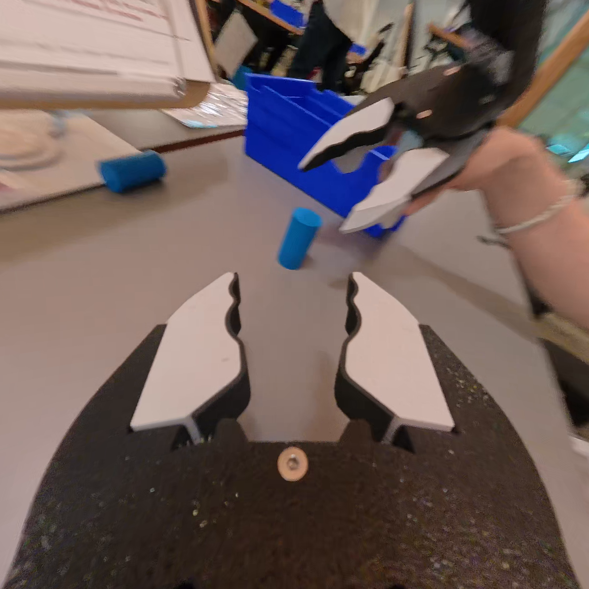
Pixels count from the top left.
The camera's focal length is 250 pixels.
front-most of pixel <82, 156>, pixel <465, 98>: pixel <465, 98>
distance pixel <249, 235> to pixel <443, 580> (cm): 28.7
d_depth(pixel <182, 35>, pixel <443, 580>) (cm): 18.8
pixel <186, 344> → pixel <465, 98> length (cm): 25.9
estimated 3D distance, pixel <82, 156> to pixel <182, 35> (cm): 16.4
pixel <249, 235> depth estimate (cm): 29.1
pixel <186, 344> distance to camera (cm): 8.1
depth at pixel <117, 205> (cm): 25.2
